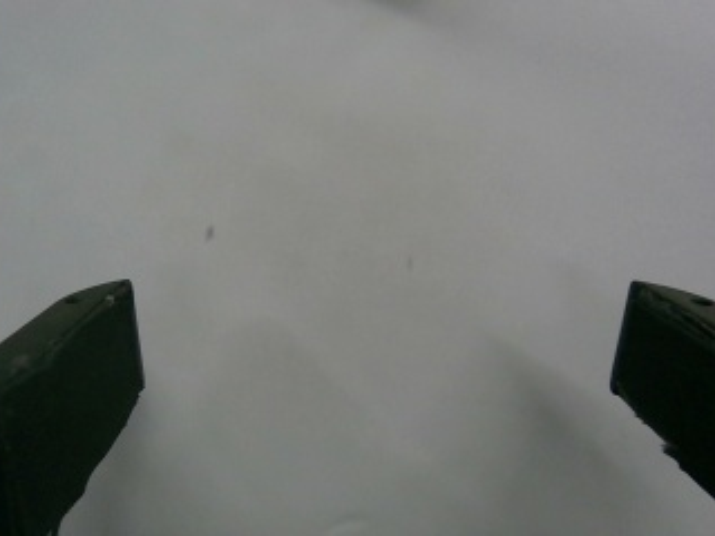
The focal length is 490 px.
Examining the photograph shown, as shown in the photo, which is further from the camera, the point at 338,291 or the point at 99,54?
the point at 99,54

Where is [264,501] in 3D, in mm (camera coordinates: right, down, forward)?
(-19, 48, 100)

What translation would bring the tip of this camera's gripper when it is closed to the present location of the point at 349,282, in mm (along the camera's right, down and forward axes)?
(-5, -3, 11)

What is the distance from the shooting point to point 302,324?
11.8 centimetres

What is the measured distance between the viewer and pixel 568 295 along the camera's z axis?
126mm

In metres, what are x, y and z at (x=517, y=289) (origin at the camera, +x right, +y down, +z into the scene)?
(0.040, 0.005, 0.126)

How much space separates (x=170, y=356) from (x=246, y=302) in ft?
0.071

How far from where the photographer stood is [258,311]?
0.389ft

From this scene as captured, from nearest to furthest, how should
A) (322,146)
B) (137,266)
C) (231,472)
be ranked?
(231,472)
(137,266)
(322,146)

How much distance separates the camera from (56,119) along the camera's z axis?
14.3 centimetres

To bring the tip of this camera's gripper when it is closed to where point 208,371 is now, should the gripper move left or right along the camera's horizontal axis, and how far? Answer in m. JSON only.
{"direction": "left", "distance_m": 0.037}

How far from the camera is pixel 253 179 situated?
137mm

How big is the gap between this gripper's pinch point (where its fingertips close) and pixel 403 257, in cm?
2.0

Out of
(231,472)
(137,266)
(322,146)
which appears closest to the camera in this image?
(231,472)

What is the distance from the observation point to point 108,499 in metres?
0.098

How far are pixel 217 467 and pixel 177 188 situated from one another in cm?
7.5

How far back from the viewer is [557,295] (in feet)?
0.412

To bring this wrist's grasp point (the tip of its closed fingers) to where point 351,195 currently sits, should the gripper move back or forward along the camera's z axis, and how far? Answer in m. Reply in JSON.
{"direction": "forward", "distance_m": 0.023}

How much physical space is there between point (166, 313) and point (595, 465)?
104 mm

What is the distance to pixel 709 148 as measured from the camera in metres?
0.152

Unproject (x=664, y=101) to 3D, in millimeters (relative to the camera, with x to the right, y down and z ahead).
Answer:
(98, -53, 160)

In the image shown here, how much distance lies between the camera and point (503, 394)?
0.113 metres

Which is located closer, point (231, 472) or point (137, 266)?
point (231, 472)

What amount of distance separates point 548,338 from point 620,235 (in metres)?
0.039

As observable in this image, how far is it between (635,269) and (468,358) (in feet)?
0.174

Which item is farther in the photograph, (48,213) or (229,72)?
(229,72)

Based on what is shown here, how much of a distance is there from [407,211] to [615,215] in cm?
5.8
